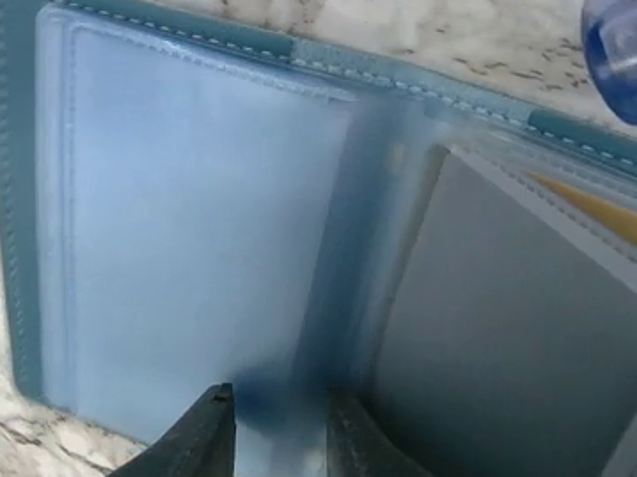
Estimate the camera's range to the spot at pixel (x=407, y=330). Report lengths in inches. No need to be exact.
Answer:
5 in
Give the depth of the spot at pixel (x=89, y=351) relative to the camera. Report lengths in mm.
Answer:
158 mm
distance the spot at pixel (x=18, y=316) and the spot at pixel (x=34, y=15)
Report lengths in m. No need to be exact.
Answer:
0.07 m
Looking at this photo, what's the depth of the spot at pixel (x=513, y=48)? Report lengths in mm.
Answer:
113 mm
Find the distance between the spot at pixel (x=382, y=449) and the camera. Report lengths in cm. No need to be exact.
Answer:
10 cm
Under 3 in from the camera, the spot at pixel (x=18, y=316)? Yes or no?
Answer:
no
